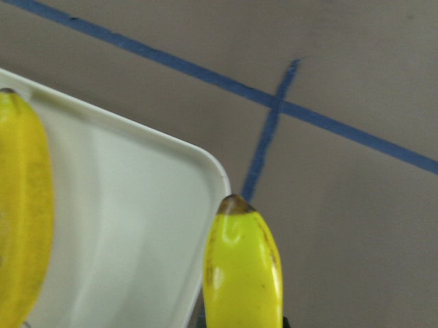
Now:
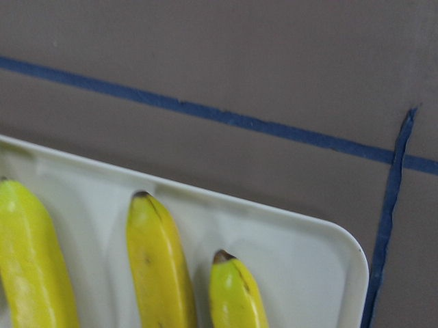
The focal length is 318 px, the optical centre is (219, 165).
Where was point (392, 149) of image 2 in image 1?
[273, 94]
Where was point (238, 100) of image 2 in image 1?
[132, 25]
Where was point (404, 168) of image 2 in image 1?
[282, 113]
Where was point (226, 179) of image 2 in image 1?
[107, 99]
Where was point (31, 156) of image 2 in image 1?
out of view
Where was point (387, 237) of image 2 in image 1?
[256, 175]
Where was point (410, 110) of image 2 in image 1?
[293, 61]
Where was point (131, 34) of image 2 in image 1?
out of view
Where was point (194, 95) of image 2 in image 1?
[87, 12]
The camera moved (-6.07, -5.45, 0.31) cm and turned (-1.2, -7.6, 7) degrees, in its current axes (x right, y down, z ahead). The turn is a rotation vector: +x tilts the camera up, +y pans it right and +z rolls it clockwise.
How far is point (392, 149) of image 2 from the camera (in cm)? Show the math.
Match in image 1: (273, 94)
Lens distortion: small
Corrected for the turn = (273, 94) rotated by (1.2, 7.6, -7) degrees = (308, 76)
Shift in x = 308 − 392 = -84 px
Pixels from centre = 308 − 219 = 89 px
Depth = (focal length × move right − pixels from centre × move ahead) / shift = (318 × (-6.07) − 89 × 0.31) / (-84) = (-1930.26 − 27.59) / (-84) = -1957.85 / (-84) = 23.3 cm
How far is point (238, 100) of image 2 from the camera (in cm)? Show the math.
Match in image 1: (132, 25)
Lens distortion: small
Corrected for the turn = (132, 25) rotated by (1.2, 7.6, -7) degrees = (159, 30)
Shift in x = 159 − 238 = -79 px
Pixels from centre = 159 − 219 = -60 px
Depth = (focal length × move right − pixels from centre × move ahead) / shift = (318 × (-6.07) − (-60) × 0.31) / (-79) = (-1930.26 − (-18.6)) / (-79) = -1911.66 / (-79) = 24.2 cm
